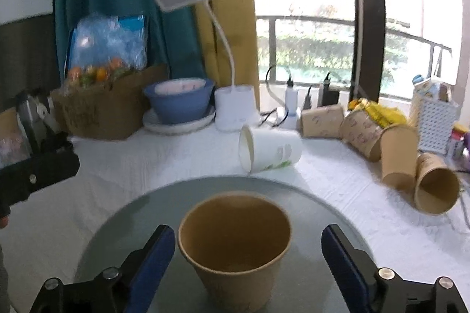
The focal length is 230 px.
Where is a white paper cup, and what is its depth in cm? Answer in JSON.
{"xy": [264, 149], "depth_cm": 31.6}
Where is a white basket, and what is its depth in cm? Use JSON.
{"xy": [433, 117], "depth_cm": 35.0}
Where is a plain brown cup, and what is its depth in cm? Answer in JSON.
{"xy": [235, 236], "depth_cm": 18.1}
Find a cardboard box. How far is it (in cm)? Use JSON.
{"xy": [110, 110], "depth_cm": 40.4}
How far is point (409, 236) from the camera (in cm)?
21.6
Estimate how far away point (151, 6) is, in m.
0.47
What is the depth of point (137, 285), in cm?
7.0
